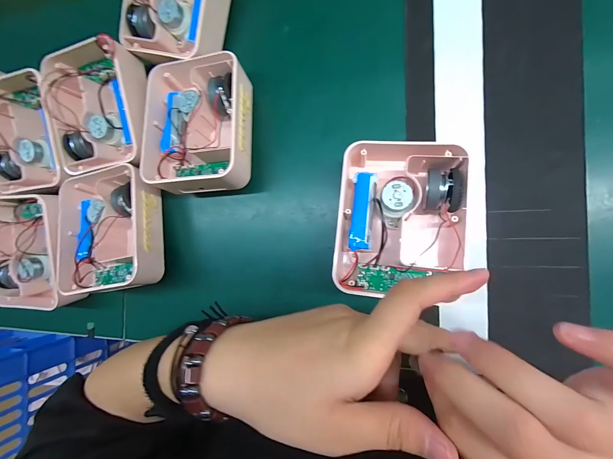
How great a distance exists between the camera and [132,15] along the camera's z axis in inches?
10.87

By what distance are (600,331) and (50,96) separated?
0.426 metres

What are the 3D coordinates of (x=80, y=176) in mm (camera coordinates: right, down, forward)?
(-254, -60, 300)

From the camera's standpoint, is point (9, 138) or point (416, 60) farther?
point (9, 138)

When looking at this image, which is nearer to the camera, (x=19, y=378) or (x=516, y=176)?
(x=516, y=176)

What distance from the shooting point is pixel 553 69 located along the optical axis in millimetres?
232

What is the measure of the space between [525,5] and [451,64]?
7.2 centimetres

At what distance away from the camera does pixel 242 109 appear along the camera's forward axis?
0.848 feet

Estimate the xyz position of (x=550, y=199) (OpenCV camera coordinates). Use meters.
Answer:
(0.207, -0.025, 0.229)

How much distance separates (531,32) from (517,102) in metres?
0.060

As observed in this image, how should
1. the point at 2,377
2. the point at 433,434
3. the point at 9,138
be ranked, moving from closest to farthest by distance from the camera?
the point at 433,434 < the point at 9,138 < the point at 2,377

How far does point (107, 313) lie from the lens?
1.075ft

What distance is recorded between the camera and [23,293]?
30.2 cm

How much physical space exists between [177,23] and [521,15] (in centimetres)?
32.3

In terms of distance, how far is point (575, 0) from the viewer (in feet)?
0.754

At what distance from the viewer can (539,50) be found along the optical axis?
0.233 m

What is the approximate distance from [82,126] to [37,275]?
0.585ft

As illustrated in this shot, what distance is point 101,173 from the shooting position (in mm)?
315

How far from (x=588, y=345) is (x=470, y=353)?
37mm

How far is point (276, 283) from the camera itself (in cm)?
30.3

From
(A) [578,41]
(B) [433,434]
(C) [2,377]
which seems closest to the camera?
(B) [433,434]

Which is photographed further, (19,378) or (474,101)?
(19,378)

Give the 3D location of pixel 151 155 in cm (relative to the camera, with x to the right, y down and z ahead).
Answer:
(-15.5, -7.3, 26.7)
